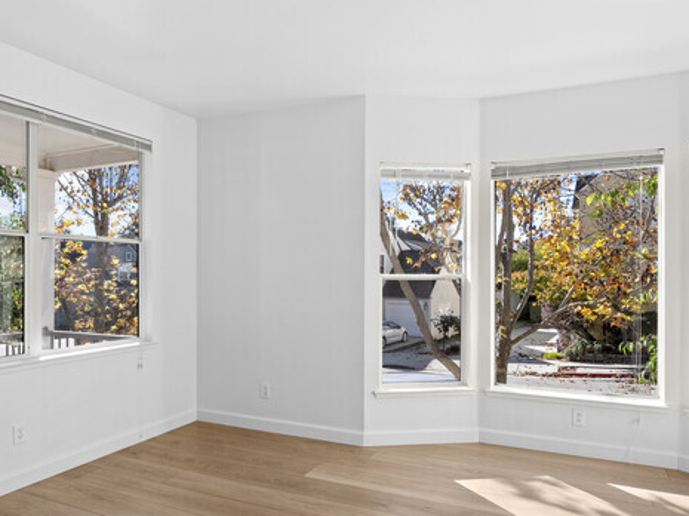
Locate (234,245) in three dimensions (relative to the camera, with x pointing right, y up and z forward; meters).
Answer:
(-0.89, 0.09, 4.23)

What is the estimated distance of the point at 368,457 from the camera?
11.3ft

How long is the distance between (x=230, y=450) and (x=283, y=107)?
2.58m

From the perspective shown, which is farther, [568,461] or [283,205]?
[283,205]

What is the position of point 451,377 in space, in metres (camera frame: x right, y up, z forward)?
(0.80, -0.90, 3.78)

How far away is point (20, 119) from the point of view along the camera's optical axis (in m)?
3.14

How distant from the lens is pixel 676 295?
3.27 meters

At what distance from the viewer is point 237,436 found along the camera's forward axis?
154 inches

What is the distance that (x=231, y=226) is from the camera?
4.24 metres

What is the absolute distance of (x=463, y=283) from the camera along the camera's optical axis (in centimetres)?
379

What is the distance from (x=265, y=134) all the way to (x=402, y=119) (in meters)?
1.09

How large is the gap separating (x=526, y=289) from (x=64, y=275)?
317 cm

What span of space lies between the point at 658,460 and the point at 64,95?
448cm

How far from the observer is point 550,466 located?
323 centimetres

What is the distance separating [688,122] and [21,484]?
463 cm

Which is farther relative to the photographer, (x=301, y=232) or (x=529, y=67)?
(x=301, y=232)

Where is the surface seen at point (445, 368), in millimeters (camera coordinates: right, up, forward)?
(757, -831, 3784)

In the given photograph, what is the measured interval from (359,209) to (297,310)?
908mm

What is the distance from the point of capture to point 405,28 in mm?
2806

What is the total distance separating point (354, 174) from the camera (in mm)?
3793
